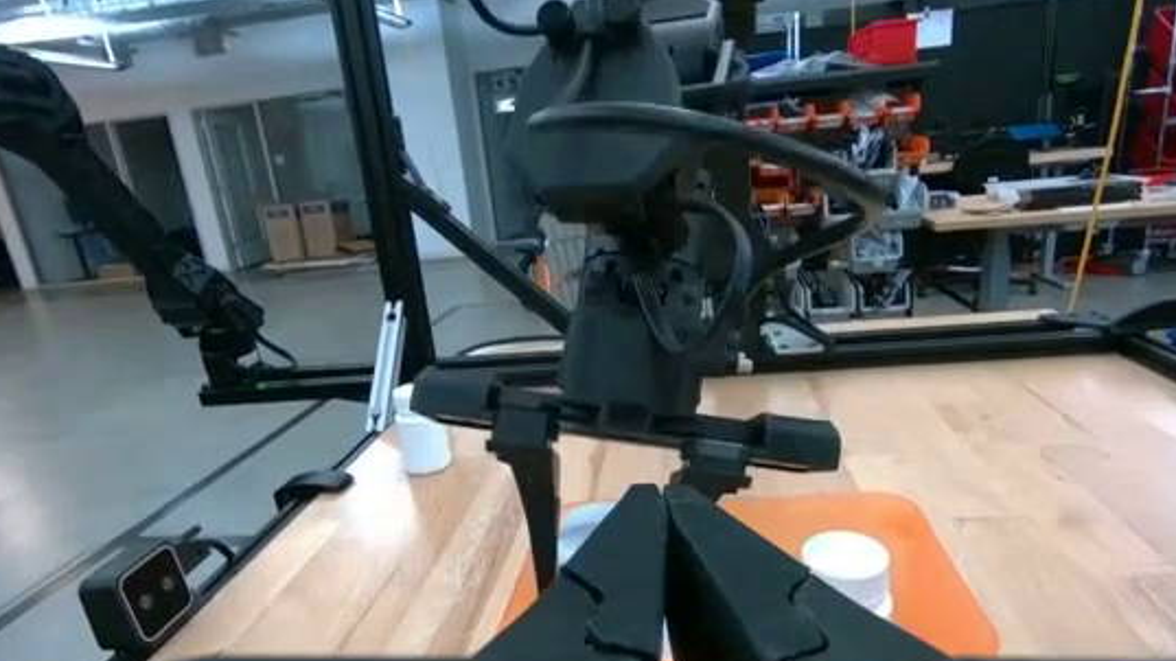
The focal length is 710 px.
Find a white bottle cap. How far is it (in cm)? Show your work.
Pixel: (844, 554)
Edge pixels: (813, 537), (889, 586)
Apparent span = √((889 − 813)² + (586 − 537)²) = 90 px
Actual span ≈ 3.7 cm
Distance from the camera = focal length × actual span / apparent span = 710 × 3.7 / 90 = 29.2 cm
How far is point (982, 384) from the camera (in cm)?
65.0
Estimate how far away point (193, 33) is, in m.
4.430
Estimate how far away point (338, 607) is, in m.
0.427
